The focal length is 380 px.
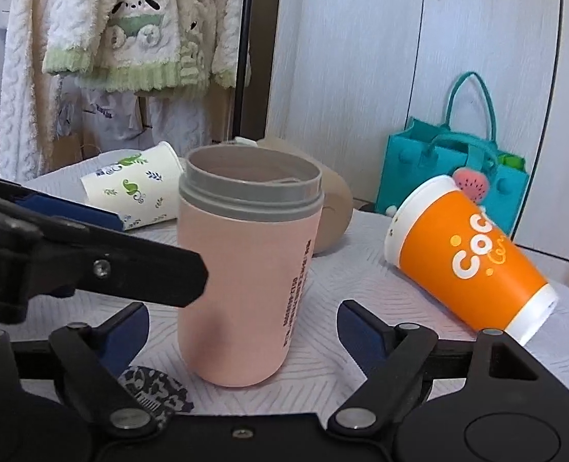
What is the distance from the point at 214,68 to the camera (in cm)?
88.0

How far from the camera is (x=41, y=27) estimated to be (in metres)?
0.703

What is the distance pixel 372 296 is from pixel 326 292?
0.038 metres

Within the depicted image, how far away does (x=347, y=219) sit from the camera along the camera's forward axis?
31.8cm

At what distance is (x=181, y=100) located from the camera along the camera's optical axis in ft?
3.240

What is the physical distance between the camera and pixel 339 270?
31.2 cm

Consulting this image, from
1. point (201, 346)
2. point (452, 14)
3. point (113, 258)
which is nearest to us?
point (113, 258)

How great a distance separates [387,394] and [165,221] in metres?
0.296

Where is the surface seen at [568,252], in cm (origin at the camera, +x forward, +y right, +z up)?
(83.6, 78.5, -6.1)

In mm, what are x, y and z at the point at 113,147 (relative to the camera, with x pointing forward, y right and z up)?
(1326, -644, 317)

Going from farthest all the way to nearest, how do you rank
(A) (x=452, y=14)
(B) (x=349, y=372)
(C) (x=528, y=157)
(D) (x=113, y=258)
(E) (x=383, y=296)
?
(C) (x=528, y=157) > (A) (x=452, y=14) > (E) (x=383, y=296) > (B) (x=349, y=372) > (D) (x=113, y=258)

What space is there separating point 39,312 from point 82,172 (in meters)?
0.257

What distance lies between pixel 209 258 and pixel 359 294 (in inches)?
6.57

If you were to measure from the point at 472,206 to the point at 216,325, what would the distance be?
0.714 ft

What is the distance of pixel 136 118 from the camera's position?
122.3 cm

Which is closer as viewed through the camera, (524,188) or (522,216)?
(524,188)

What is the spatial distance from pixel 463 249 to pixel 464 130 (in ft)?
2.239

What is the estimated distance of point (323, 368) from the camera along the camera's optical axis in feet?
0.690

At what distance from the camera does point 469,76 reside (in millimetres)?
762

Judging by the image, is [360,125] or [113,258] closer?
[113,258]

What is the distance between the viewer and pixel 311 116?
935 millimetres

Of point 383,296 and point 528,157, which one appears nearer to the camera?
point 383,296

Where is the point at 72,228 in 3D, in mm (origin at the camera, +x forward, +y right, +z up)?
(87, -54, 0)
